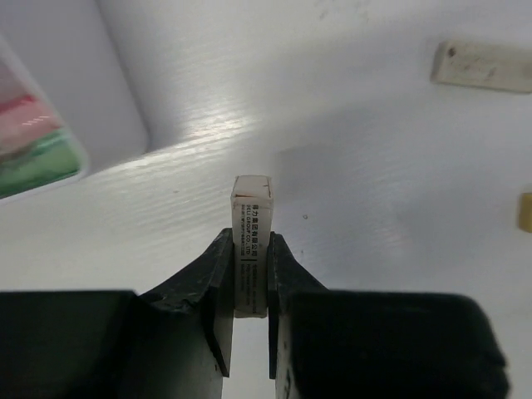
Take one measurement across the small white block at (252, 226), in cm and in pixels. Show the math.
Physical size ≈ 5.8 cm
Edge pixels: (252, 175), (252, 317)
Size in the image = 317 - 175 = 142 px
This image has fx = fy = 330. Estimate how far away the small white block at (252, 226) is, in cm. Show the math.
Depth = focal length * physical size / size in the image = 330 * 5.8 / 142 = 13.5 cm
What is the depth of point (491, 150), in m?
0.186
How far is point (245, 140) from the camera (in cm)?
18.4
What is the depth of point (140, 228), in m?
0.198
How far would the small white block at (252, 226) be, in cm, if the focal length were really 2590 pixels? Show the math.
Depth = focal length * physical size / size in the image = 2590 * 5.8 / 142 = 105.8 cm
